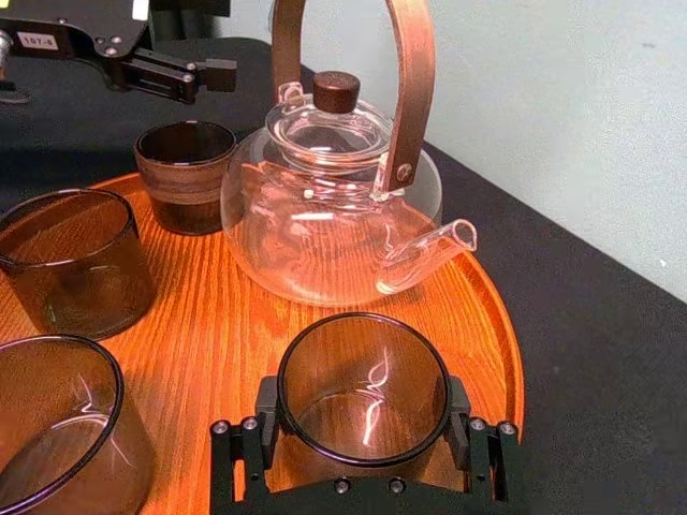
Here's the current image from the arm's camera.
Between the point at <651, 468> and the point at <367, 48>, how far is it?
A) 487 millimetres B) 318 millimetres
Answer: A
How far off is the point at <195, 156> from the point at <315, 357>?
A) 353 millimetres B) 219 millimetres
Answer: B
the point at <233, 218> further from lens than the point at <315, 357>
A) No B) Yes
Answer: B
